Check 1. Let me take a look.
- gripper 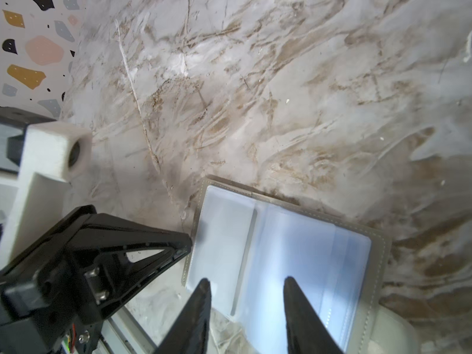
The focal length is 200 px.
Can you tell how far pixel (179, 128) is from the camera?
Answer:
24 centimeters
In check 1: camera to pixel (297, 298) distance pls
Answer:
8 centimeters
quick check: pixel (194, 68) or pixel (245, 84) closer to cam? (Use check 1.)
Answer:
Pixel (245, 84)
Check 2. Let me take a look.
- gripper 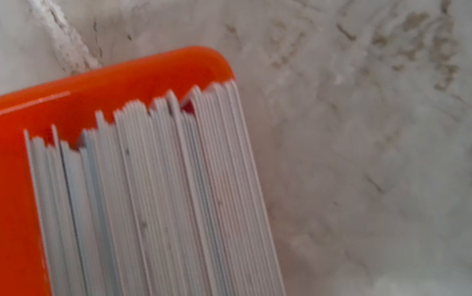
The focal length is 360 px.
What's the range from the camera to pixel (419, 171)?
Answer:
14 centimeters
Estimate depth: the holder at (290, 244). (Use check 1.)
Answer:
14 centimeters
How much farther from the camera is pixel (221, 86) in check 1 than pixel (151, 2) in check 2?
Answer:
7 centimeters
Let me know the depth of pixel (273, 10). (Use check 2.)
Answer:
14 centimeters
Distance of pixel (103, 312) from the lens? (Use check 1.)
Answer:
16 centimeters
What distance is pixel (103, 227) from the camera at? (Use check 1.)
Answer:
16 centimeters
